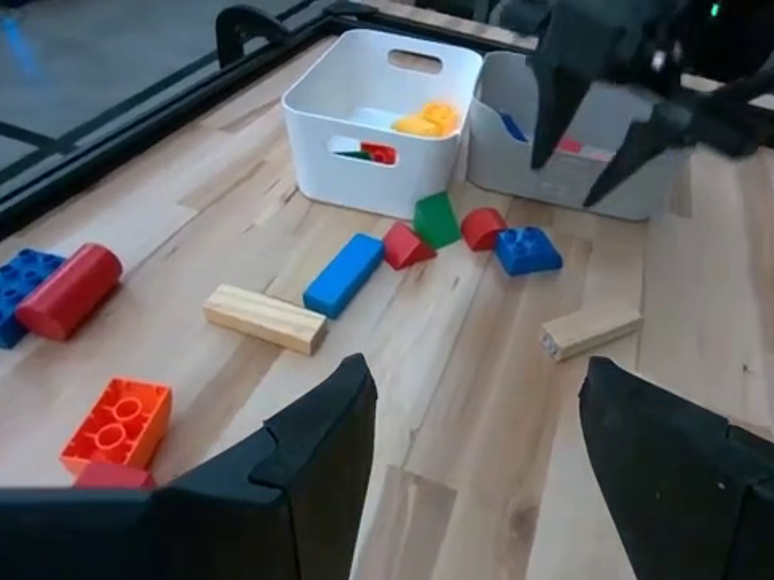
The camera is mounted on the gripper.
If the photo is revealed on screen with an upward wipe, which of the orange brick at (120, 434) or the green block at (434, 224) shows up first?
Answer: the orange brick
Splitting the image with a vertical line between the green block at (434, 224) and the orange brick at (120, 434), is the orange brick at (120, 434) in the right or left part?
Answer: left
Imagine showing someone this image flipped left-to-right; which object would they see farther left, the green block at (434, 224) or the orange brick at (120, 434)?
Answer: the green block
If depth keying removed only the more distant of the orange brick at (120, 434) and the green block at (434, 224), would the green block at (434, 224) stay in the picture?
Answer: no
